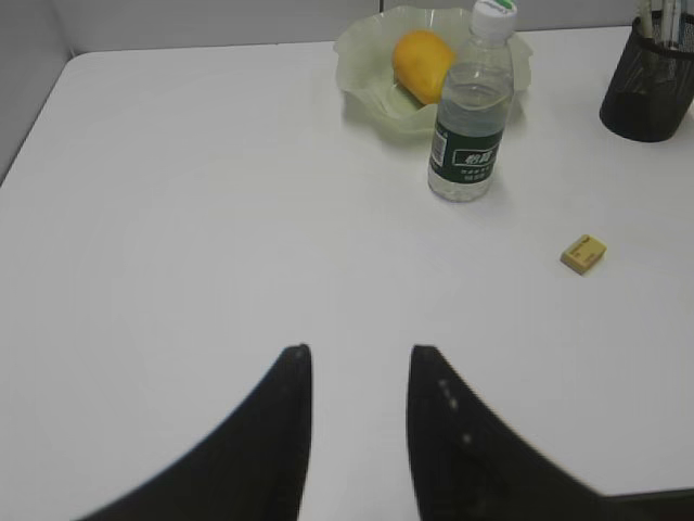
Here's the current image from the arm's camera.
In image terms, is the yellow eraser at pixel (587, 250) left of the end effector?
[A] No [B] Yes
[A]
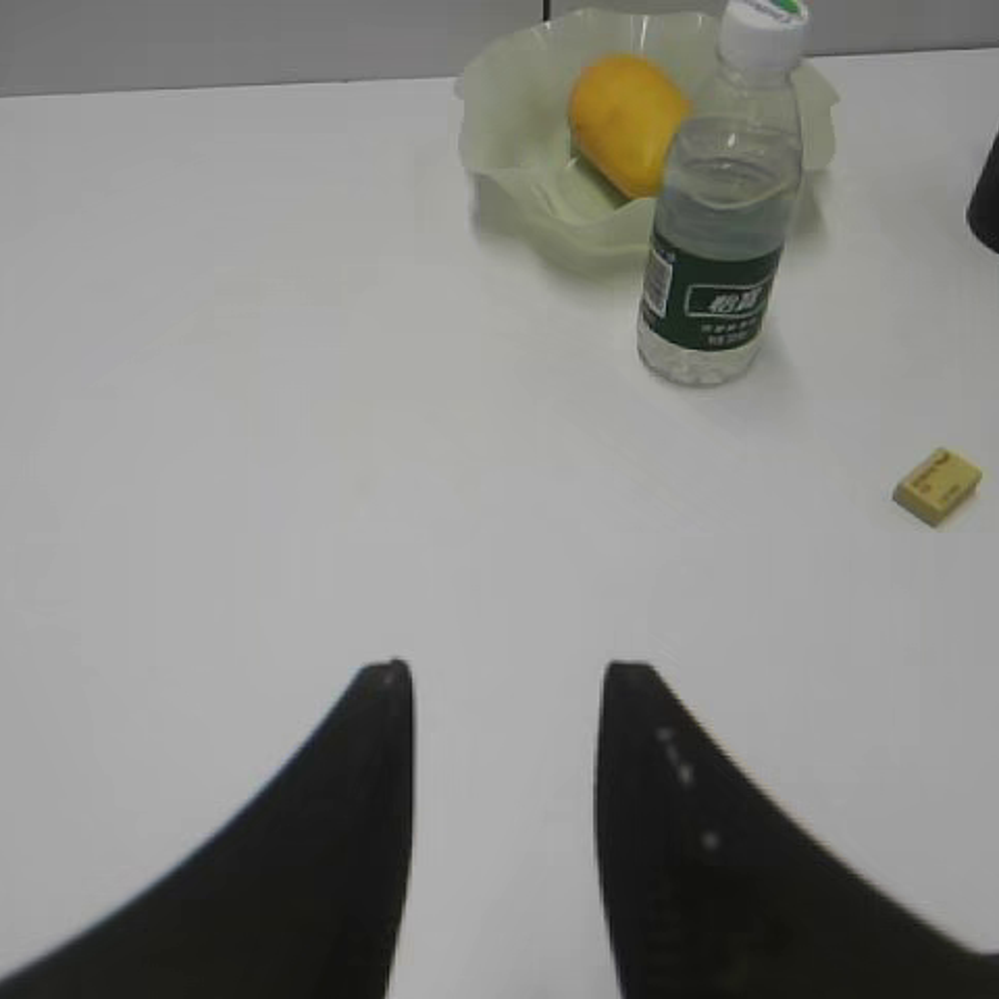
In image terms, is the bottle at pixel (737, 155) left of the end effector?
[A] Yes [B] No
[B]
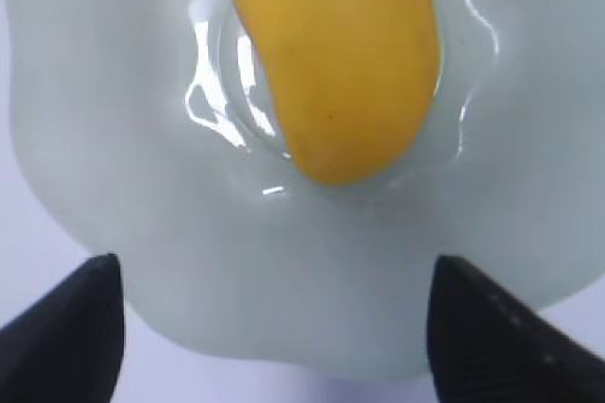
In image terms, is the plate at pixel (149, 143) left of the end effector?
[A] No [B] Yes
[B]
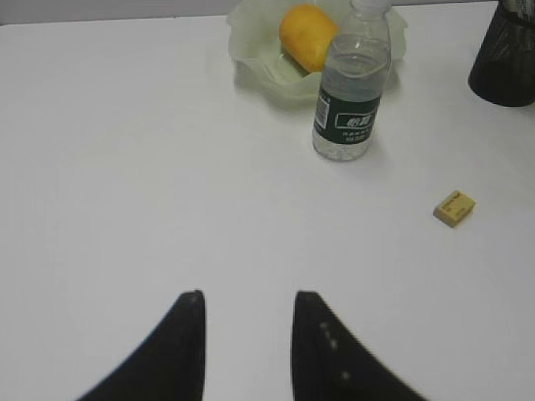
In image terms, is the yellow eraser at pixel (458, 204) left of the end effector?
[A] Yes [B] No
[B]
